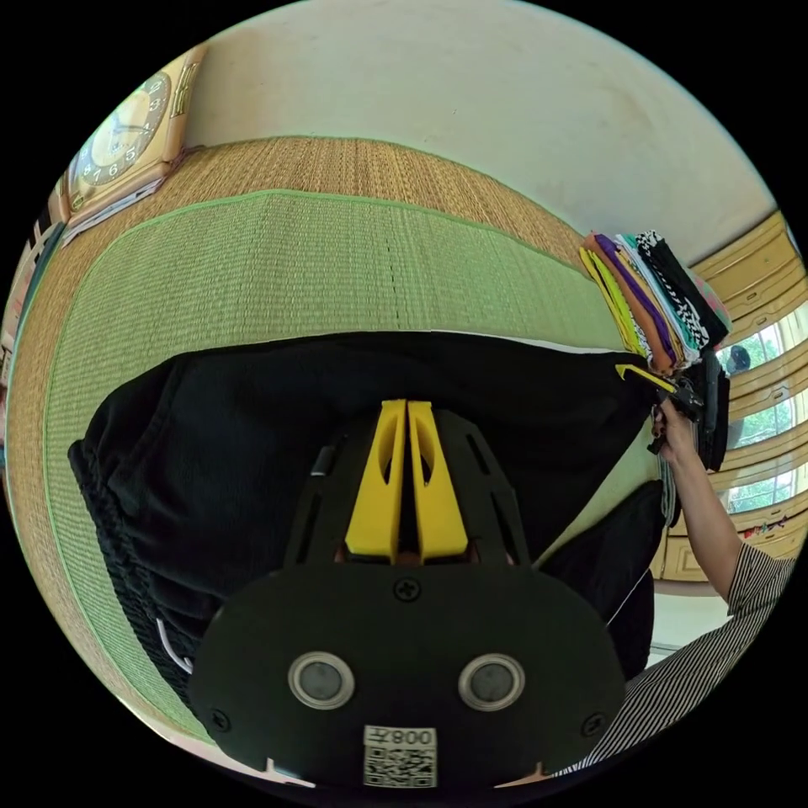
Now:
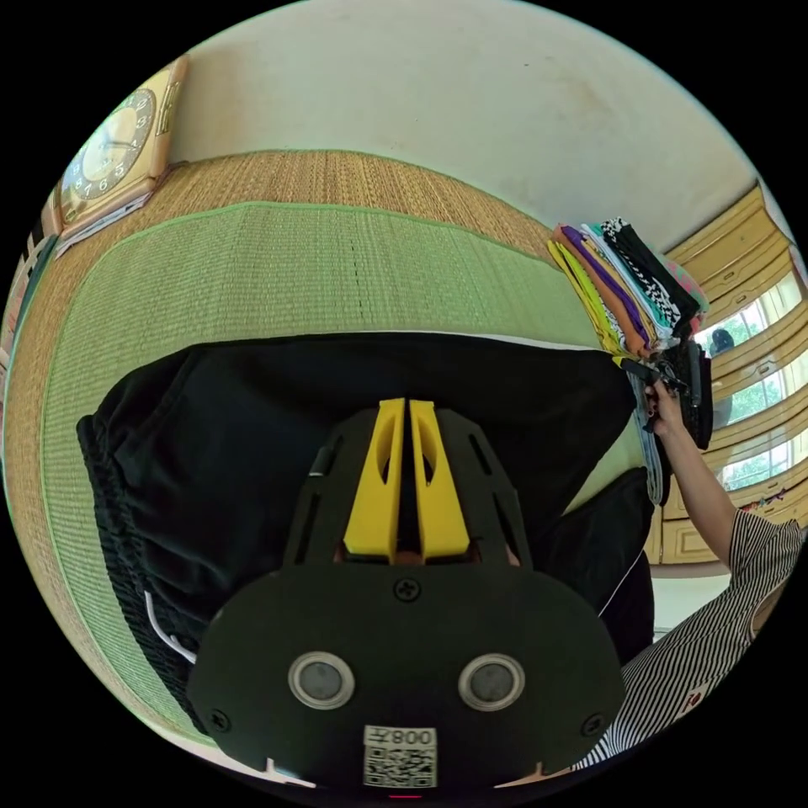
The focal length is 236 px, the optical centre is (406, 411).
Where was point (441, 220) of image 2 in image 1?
[479, 220]
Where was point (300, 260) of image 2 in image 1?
[330, 259]
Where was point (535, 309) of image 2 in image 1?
[571, 323]
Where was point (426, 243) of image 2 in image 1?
[465, 247]
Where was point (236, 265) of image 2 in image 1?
[257, 262]
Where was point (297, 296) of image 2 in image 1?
[327, 302]
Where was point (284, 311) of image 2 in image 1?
[313, 320]
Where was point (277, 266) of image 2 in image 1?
[304, 265]
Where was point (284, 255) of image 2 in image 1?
[312, 252]
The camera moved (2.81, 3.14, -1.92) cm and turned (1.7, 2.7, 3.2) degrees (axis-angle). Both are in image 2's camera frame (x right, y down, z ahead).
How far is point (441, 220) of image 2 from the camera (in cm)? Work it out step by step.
In image 1: (479, 220)
Lens distortion: too large to triangulate
Estimated depth ≈ 36.6 cm
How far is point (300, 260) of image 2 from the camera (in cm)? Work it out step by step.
In image 1: (330, 259)
Lens distortion: too large to triangulate
Estimated depth ≈ 23.8 cm
